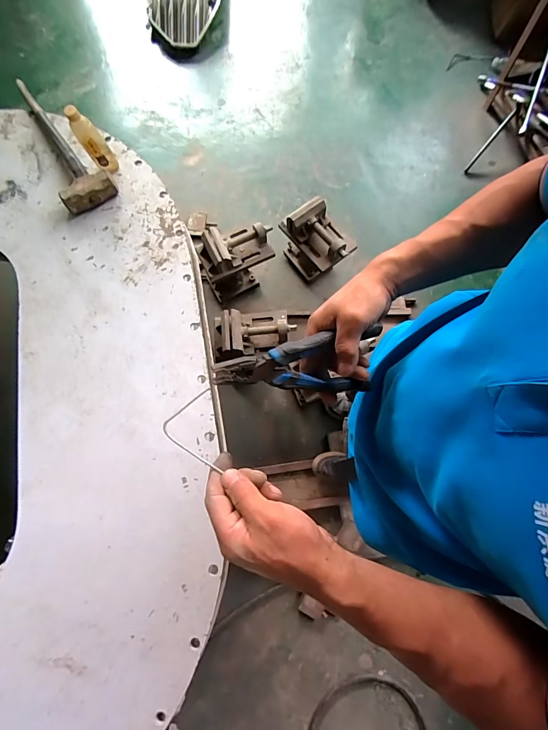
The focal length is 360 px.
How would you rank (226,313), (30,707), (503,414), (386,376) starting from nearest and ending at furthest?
(503,414), (386,376), (30,707), (226,313)

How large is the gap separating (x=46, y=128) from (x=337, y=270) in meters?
1.13

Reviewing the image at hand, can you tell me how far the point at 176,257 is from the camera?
1015 millimetres

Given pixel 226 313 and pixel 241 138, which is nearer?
pixel 226 313

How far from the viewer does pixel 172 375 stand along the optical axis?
36.68 inches

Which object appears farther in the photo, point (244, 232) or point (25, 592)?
point (244, 232)

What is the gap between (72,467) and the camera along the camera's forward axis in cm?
87.3

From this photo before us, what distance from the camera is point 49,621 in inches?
31.36

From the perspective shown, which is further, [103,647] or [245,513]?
[103,647]

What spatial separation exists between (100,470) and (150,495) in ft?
0.46

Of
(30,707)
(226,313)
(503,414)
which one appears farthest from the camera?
(226,313)

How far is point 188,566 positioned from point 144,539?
0.394 ft

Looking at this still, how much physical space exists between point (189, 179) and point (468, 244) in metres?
1.69

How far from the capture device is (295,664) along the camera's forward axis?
1.24m

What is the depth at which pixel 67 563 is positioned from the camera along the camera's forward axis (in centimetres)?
82.6

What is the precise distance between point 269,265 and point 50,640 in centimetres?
140.4

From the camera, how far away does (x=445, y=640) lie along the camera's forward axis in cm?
28.9

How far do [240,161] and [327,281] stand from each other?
2.584 feet

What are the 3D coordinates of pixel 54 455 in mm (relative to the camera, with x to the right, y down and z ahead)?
(-536, 222, 880)

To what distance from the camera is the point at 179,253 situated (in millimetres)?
1019

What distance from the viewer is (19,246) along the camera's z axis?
3.395 ft

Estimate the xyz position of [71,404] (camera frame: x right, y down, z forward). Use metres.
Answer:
(-0.514, 0.100, 0.912)

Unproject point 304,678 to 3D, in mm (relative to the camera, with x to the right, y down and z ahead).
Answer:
(105, 1067, 1221)
